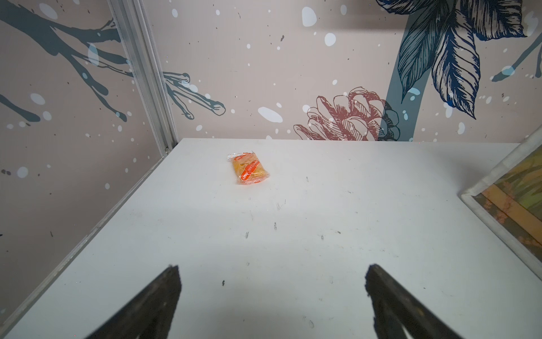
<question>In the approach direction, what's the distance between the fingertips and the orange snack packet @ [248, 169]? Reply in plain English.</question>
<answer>The orange snack packet @ [248, 169] lies ahead of the gripper tips, along the gripper axis, by 235 millimeters.</answer>
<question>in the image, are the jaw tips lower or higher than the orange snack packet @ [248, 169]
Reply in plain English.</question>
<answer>The jaw tips are lower in the image.</answer>
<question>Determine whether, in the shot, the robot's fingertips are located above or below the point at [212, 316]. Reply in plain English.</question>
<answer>The robot's fingertips appear above the point at [212, 316] in the shot.</answer>
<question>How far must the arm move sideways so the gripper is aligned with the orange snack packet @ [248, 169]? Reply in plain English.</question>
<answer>Lining my fingers up with the orange snack packet @ [248, 169] takes a sideways move of 37 millimeters to the left.</answer>
